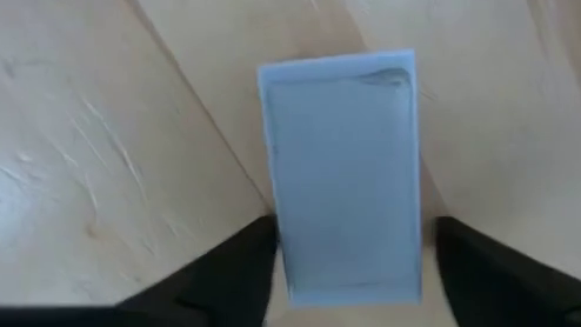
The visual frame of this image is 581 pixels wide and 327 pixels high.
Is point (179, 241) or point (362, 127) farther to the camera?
point (179, 241)

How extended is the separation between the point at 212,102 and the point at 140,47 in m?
0.02

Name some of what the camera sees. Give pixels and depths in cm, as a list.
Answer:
- pale blue-grey flat block [344, 177]: 7.8 cm

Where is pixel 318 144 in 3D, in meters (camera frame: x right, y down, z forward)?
(0.006, -0.004, 0.077)

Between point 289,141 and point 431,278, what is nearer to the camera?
point 289,141

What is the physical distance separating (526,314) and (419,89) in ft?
0.17

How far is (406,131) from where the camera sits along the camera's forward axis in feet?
0.25

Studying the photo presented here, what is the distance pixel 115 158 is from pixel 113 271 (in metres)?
0.03

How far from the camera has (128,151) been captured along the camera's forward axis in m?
0.10

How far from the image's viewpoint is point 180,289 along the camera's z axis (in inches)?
2.58

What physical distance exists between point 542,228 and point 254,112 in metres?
0.08

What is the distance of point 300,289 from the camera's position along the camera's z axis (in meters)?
0.09

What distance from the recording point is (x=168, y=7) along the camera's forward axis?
86mm

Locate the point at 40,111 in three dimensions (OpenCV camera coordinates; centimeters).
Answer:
(-5.9, -1.2, 9.5)

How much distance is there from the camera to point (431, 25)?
0.08 m

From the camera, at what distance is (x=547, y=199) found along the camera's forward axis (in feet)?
0.30

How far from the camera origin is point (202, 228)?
0.331 feet
